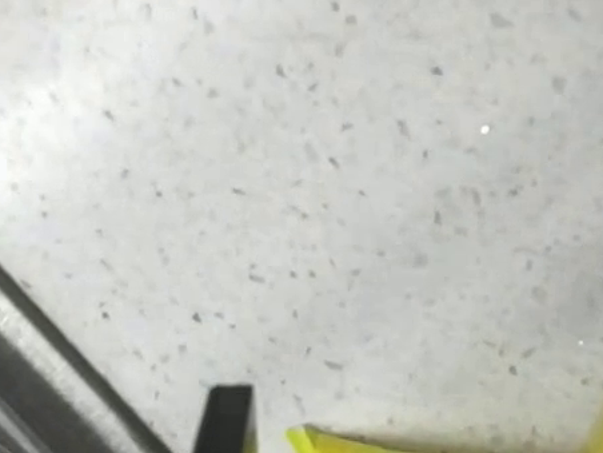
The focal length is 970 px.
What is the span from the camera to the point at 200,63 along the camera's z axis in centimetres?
22.3

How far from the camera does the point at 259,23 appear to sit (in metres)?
0.214

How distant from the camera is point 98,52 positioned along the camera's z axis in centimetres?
23.2

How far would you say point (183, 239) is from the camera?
0.240 m

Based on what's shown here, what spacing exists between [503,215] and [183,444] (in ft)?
0.368

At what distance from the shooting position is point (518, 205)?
20.5cm

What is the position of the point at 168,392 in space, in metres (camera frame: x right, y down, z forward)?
(-0.035, 0.044, 0.259)

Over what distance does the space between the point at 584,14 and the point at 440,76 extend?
3.1cm

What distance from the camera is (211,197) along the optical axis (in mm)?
233

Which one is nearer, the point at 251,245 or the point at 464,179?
the point at 464,179

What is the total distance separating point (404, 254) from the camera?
8.63 inches

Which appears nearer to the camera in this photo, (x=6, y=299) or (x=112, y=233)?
(x=112, y=233)

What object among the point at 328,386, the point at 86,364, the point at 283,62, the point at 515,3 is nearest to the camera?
the point at 515,3

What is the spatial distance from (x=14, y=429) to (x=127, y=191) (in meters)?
0.092

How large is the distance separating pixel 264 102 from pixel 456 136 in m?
0.044

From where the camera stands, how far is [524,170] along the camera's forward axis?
0.203 metres

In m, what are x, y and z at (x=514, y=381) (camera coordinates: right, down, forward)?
(0.049, 0.035, 0.219)

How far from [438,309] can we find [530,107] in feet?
0.166

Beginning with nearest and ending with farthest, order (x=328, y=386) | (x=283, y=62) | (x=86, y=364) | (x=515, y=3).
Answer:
1. (x=515, y=3)
2. (x=283, y=62)
3. (x=328, y=386)
4. (x=86, y=364)

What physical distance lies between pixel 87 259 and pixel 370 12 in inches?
3.95

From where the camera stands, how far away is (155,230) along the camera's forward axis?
242 millimetres

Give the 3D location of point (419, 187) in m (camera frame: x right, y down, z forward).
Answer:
(0.026, -0.008, 0.212)

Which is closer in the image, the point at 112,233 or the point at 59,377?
the point at 112,233
